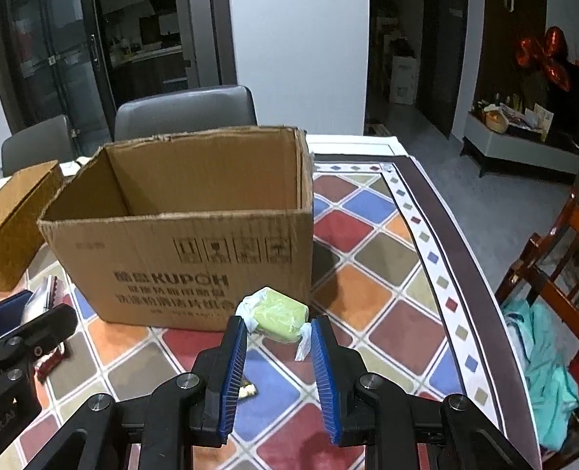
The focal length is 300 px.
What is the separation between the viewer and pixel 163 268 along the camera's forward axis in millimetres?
217

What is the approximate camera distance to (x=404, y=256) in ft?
1.189

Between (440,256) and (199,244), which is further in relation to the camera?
(440,256)

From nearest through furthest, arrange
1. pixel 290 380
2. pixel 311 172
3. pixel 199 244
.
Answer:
pixel 199 244
pixel 311 172
pixel 290 380

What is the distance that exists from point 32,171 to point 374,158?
689 mm

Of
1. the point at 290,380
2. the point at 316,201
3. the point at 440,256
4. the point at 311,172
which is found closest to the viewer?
the point at 311,172

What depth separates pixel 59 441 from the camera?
4.4 cm

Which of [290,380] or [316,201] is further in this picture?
[316,201]

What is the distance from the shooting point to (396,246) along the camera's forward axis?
0.375 m

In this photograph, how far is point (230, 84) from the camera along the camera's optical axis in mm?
1252

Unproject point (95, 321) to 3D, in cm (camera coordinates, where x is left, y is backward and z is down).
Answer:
(22.9, -29.2, 10.1)

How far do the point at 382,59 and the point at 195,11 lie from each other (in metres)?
2.653

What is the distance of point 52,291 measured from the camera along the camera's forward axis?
5.15 inches

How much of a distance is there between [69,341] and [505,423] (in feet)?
1.566

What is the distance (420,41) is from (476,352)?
351.7cm

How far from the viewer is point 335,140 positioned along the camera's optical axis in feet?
2.056

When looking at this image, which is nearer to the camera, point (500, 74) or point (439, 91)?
point (500, 74)

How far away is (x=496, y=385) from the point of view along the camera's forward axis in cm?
22.1

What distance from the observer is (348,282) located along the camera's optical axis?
13.17 inches

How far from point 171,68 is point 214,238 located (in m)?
3.467

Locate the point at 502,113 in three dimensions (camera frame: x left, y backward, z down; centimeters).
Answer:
(-153.2, -163.2, -87.7)

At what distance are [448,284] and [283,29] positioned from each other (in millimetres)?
1224

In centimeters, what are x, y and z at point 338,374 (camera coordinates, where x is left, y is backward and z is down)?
(-1.5, -8.3, 4.2)
